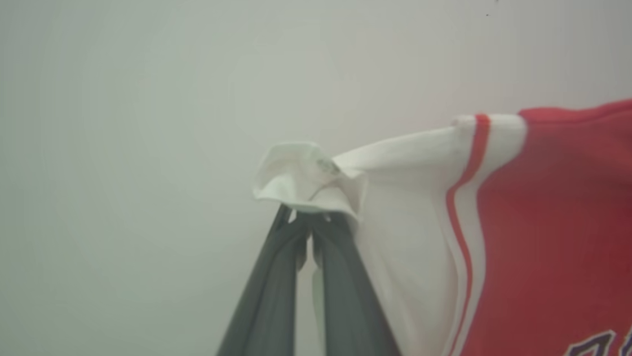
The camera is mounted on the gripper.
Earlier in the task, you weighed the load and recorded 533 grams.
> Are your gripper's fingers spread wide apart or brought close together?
They are brought close together.
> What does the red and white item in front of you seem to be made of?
Fabric
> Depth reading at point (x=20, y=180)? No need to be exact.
312 mm.
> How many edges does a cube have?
12 edges
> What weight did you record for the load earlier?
533 grams
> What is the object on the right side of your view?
It is a red and white piece of clothing that looks like a sports jersey.
